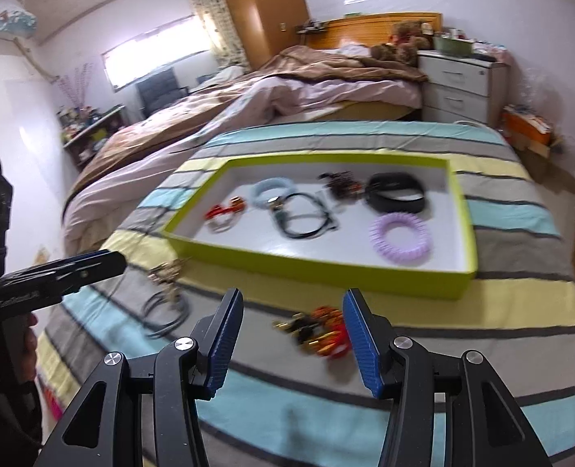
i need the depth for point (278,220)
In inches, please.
9.8 inches

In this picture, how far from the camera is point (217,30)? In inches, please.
81.8 inches

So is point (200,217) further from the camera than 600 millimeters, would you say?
no

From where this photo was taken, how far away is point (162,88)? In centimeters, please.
213.2 centimeters

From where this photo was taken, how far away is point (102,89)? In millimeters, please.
1856 millimeters

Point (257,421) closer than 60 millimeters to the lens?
no

